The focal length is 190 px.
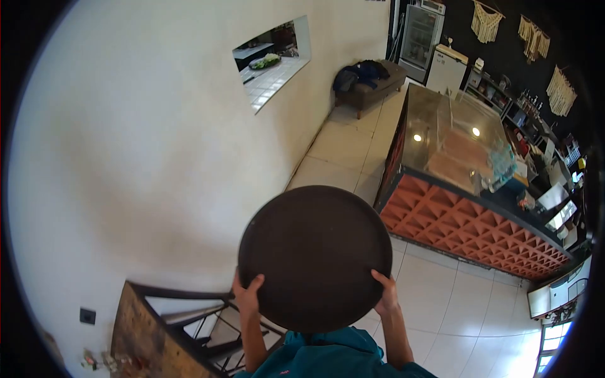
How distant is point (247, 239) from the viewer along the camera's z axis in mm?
397

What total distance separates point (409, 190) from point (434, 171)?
10.61 inches

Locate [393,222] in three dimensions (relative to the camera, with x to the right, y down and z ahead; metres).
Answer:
(0.684, 0.235, 1.361)

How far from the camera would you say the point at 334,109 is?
2.21 meters

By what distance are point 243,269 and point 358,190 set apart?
1.49 metres

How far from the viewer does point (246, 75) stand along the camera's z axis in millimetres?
1236

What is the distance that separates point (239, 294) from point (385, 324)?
348mm

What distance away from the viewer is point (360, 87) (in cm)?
180.7

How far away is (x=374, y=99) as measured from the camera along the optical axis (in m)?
2.00

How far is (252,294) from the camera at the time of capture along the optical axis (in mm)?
358

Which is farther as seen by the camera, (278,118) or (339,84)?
(339,84)

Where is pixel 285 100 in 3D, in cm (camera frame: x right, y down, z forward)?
(-12.7, -63.4, 123.4)

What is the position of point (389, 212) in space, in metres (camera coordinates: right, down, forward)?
(0.596, 0.140, 1.254)

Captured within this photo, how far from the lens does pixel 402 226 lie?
4.360 feet

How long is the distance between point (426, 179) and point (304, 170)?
4.183 feet

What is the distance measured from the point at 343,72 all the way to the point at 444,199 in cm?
177.0

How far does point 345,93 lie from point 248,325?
2.21 metres

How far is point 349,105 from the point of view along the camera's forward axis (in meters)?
2.17

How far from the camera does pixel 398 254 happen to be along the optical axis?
139.9cm
